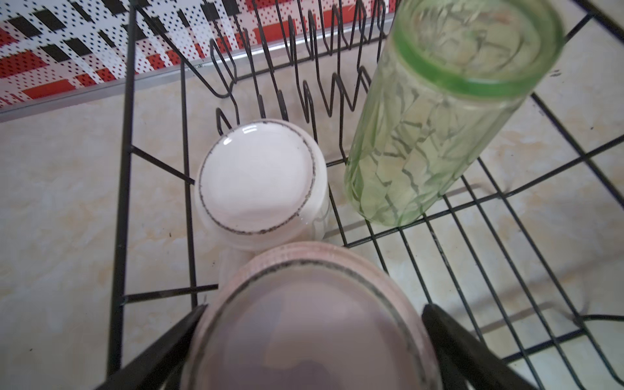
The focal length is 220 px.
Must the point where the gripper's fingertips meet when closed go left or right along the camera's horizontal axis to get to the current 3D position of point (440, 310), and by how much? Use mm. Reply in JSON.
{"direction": "right", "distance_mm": 51}

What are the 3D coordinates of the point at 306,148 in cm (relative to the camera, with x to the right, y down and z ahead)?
(-0.6, -2.5, 13.5)

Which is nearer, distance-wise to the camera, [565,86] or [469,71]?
[469,71]

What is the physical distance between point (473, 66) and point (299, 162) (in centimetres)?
8.9

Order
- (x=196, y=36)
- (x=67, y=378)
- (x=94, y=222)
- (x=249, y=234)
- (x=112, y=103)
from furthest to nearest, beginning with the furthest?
(x=196, y=36), (x=112, y=103), (x=94, y=222), (x=67, y=378), (x=249, y=234)

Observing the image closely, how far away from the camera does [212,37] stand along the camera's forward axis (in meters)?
0.35

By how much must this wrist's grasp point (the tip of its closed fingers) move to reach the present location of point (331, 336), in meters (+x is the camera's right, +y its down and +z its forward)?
(0.006, -0.007, -0.022)

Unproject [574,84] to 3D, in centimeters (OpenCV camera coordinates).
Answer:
(32.1, -12.7, 27.2)

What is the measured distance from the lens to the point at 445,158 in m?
0.11

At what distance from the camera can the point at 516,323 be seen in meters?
0.19

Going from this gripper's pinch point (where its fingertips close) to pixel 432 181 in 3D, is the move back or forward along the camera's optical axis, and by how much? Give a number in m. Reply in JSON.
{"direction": "forward", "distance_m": 0.032}

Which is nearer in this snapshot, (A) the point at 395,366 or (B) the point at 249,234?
(A) the point at 395,366

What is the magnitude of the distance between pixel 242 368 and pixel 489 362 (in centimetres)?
7.4

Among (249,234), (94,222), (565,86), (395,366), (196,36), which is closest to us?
(395,366)

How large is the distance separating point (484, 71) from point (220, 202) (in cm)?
13.3

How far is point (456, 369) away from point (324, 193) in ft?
0.28

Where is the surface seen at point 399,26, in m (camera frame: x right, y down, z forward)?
(0.032, -0.061, 0.086)

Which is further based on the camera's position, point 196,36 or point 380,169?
point 196,36

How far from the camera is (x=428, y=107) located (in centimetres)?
8.8

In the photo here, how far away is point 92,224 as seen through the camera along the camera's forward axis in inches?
9.59

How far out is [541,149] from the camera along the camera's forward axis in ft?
0.80

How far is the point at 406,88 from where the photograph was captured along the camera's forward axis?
89 mm

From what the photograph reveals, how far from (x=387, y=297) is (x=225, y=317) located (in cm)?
5.5

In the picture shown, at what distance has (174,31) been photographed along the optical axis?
0.33m

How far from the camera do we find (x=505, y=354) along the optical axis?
0.592 ft

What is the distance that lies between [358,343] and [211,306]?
5.1 cm

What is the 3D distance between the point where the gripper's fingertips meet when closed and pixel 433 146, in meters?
0.09
